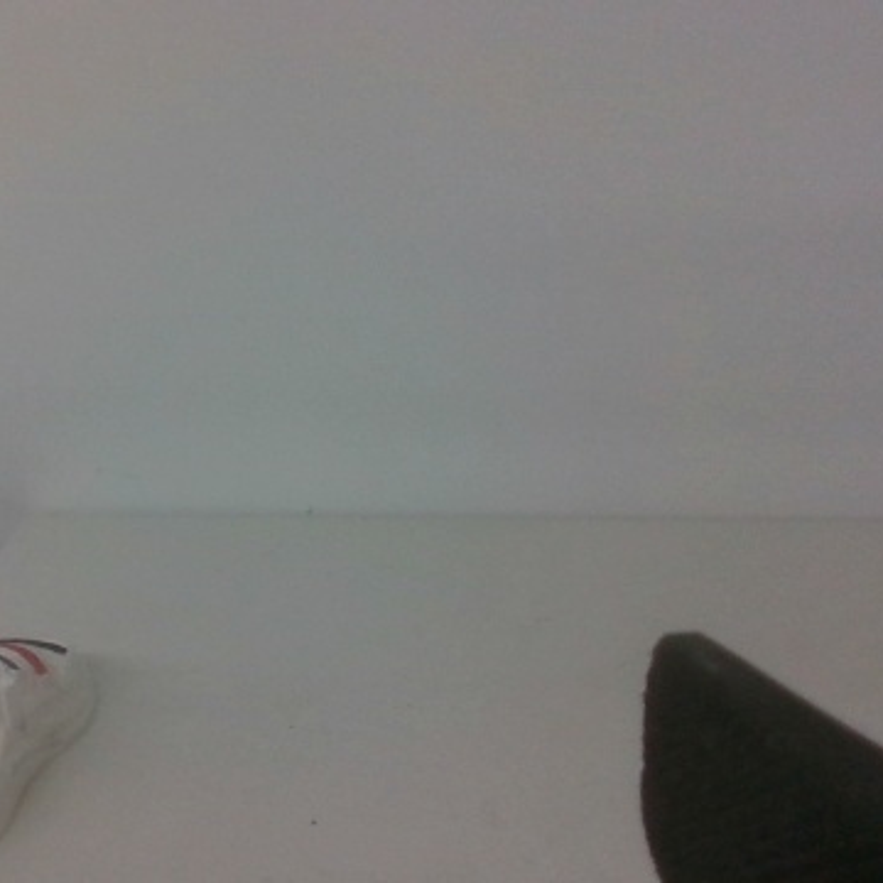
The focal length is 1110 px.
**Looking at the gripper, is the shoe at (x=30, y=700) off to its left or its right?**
Left.

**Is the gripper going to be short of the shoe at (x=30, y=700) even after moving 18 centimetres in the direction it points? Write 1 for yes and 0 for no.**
1

